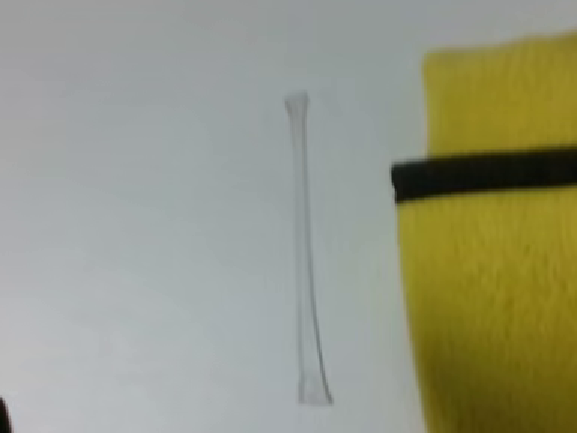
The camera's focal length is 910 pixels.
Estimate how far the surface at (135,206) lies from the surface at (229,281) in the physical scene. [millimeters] ~36 millimeters
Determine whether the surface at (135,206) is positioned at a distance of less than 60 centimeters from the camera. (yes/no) Yes
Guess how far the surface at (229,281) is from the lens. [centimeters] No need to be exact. ~26 centimeters
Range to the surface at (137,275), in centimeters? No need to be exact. ~27 centimeters
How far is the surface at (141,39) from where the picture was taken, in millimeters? ~278 millimeters
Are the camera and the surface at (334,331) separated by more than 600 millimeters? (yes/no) No
